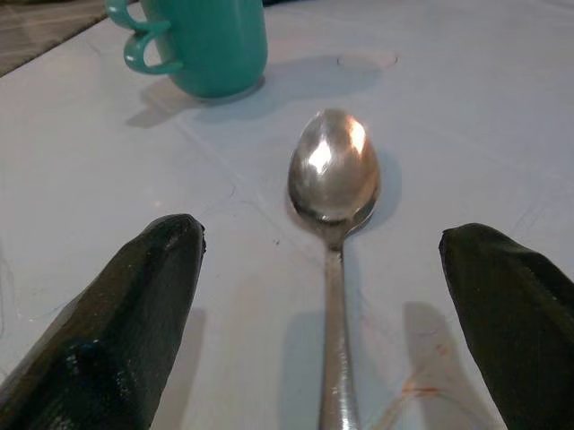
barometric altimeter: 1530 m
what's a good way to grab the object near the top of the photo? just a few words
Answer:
by the side or a handle
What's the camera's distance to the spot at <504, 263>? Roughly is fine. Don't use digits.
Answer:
Seven centimetres.
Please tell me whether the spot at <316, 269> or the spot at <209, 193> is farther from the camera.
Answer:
The spot at <209, 193>.
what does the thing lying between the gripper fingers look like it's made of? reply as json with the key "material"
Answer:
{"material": "metal"}
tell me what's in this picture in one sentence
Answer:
a spoon lies on a whitish table between two dark gripper fingers, with a teal cup near the top edge.
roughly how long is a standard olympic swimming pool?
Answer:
an olympic swimming pool is 50 metres long.
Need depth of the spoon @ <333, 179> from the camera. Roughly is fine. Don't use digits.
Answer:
Fifteen centimetres.
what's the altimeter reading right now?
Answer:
the altimeter reads 1530 m.
